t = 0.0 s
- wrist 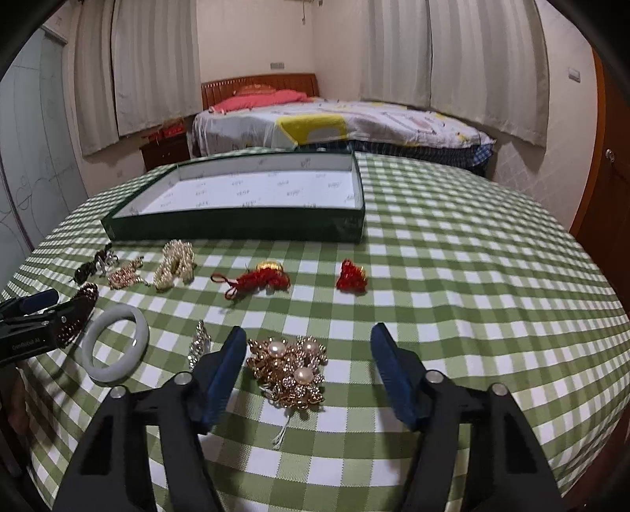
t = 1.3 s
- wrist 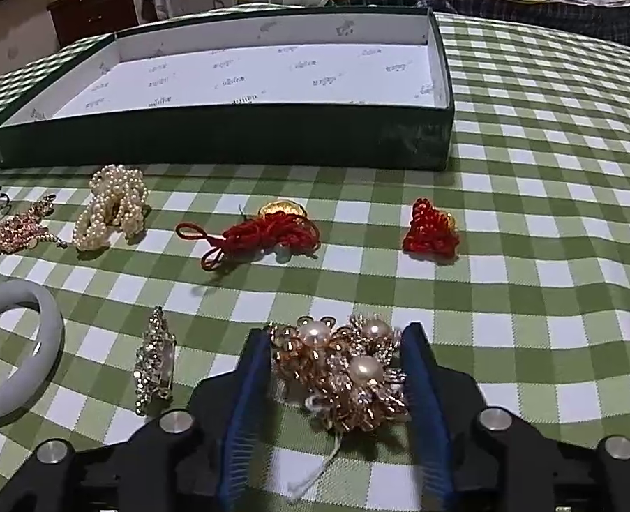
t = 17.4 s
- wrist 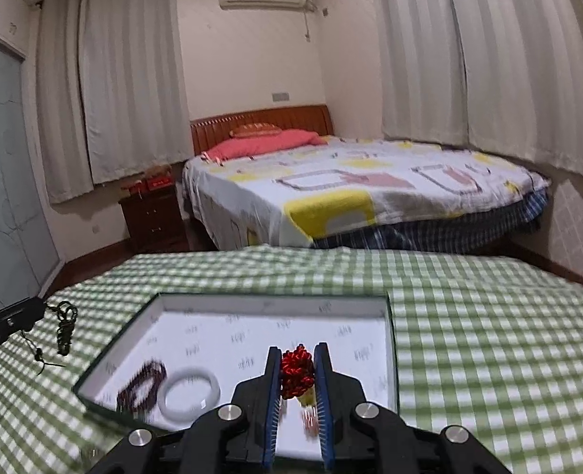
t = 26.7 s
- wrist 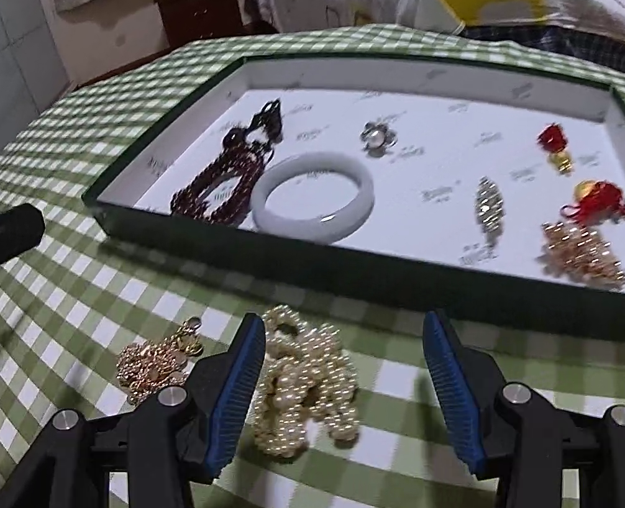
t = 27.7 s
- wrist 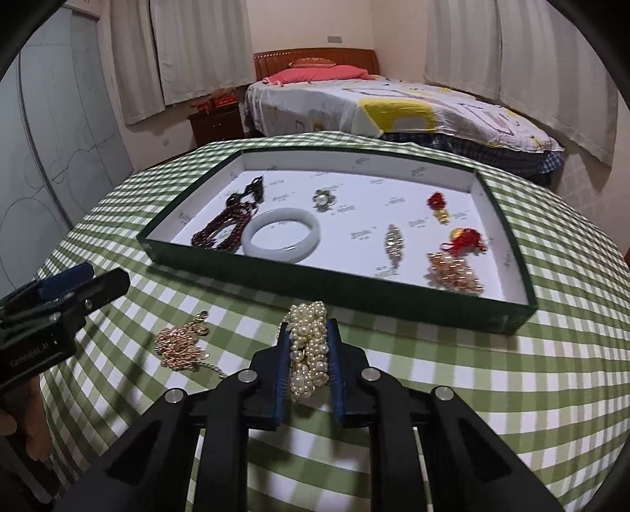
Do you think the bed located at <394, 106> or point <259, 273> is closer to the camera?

Point <259, 273>.

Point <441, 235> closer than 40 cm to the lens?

Yes.

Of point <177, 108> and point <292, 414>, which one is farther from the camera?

Point <177, 108>.

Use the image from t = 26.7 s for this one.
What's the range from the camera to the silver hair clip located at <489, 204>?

18.3 cm.

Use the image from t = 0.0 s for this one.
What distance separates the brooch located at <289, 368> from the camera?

11.6 cm.

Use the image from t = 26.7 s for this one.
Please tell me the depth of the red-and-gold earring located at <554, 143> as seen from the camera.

21.0 cm.

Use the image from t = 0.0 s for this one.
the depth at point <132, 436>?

4.8 cm.

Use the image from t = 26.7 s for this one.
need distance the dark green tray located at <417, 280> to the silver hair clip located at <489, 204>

7.7 cm.

